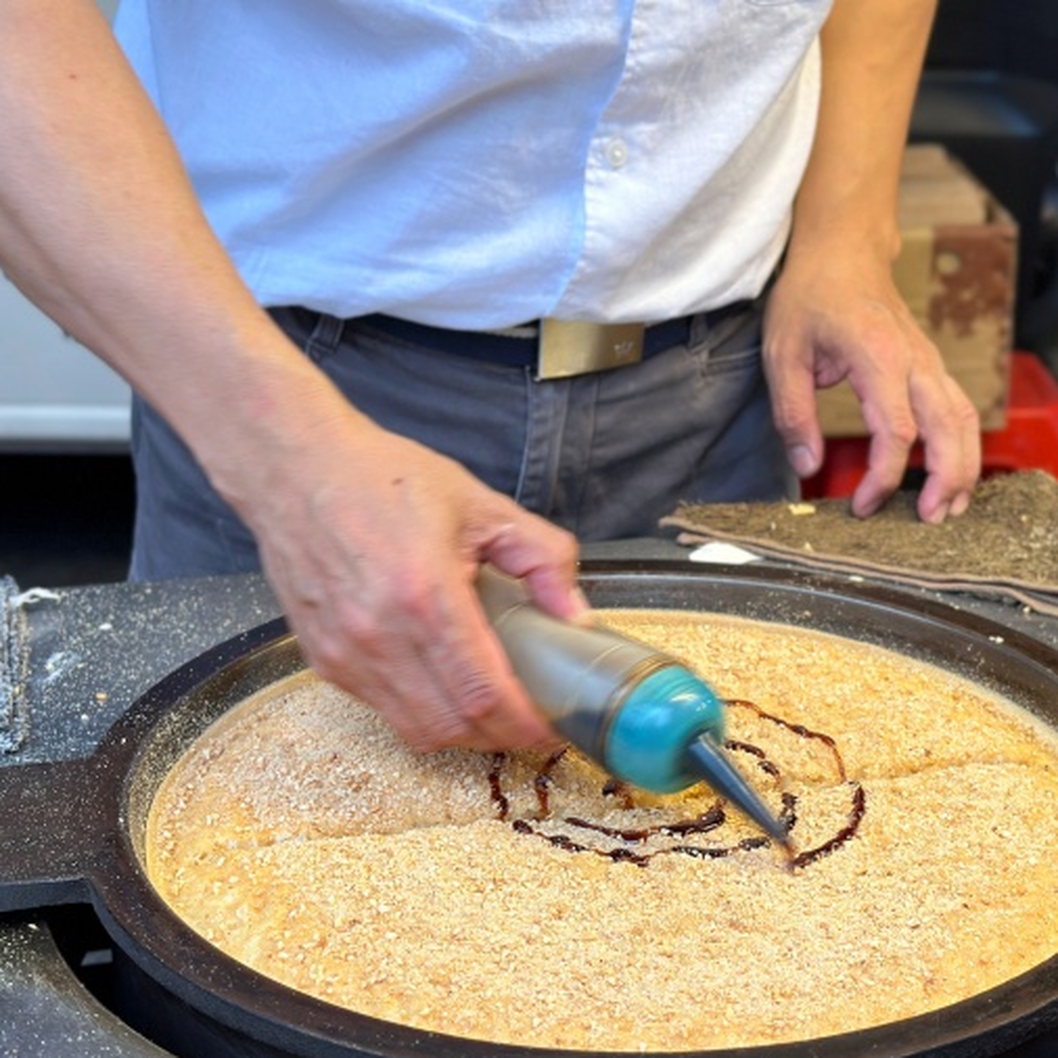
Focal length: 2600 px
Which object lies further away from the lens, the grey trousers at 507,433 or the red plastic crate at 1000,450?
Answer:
The red plastic crate
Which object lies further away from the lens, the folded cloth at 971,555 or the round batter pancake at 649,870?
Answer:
The folded cloth
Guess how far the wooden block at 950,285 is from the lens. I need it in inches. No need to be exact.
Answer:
About 80 in
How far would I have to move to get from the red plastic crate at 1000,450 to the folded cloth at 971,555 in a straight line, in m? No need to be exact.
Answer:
About 0.60 m
